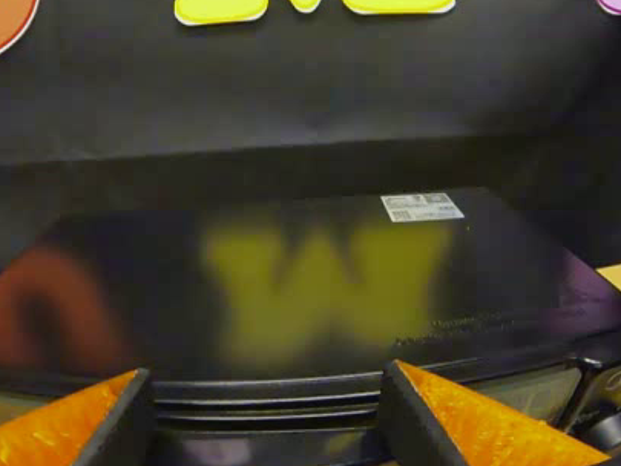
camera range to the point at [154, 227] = 30.4 centimetres.
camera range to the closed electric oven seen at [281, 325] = 19.9 centimetres.
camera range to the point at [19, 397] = 15.1 centimetres.
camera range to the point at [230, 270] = 24.6 centimetres.
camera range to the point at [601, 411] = 17.1 centimetres.
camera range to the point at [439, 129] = 57.1 centimetres.
